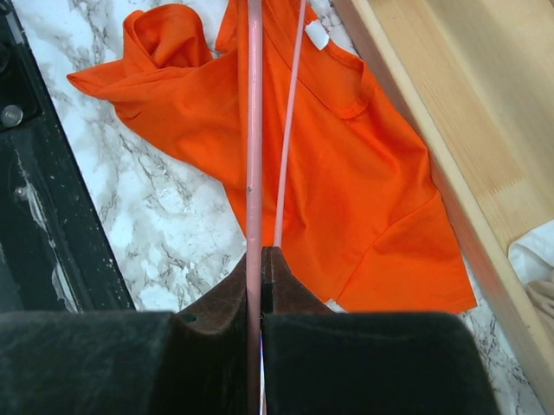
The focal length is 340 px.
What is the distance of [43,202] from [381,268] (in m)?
0.417

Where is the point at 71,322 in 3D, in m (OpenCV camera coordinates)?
(-0.021, 0.011, 0.034)

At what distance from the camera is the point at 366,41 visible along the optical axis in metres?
0.373

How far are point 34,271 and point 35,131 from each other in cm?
17.9

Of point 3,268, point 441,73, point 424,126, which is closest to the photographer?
point 424,126

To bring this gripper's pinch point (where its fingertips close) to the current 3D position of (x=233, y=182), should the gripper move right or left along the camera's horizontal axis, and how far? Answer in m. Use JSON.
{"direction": "left", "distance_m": 0.041}

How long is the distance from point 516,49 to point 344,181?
25.8 centimetres

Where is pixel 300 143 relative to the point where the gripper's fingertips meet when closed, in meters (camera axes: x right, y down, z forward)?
(0.030, -0.088, 0.214)

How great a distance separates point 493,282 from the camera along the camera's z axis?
0.332 m

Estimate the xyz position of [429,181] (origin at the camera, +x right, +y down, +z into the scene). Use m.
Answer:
(0.160, -0.030, 0.360)

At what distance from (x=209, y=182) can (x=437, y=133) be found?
0.257 m

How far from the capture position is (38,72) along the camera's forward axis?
0.449m

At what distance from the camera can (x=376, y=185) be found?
1.186 feet

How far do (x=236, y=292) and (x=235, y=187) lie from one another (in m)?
0.279

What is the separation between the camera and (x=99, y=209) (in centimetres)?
41.8

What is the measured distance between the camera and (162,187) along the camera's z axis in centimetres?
41.4

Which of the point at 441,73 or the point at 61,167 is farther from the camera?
the point at 61,167

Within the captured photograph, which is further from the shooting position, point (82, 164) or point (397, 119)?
point (82, 164)

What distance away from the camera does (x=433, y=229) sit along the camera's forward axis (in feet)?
1.183

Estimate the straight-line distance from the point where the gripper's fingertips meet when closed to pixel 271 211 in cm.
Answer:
21.1

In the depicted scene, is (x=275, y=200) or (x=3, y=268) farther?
(x=3, y=268)

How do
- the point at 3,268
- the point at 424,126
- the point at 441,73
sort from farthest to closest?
the point at 3,268 → the point at 441,73 → the point at 424,126

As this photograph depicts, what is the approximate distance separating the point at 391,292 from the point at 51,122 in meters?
0.468

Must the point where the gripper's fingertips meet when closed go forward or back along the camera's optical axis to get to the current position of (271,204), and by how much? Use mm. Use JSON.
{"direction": "forward", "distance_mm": 210}

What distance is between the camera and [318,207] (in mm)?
356

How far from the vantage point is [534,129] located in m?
0.376

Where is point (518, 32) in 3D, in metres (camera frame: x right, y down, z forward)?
(0.278, -0.205, 0.389)
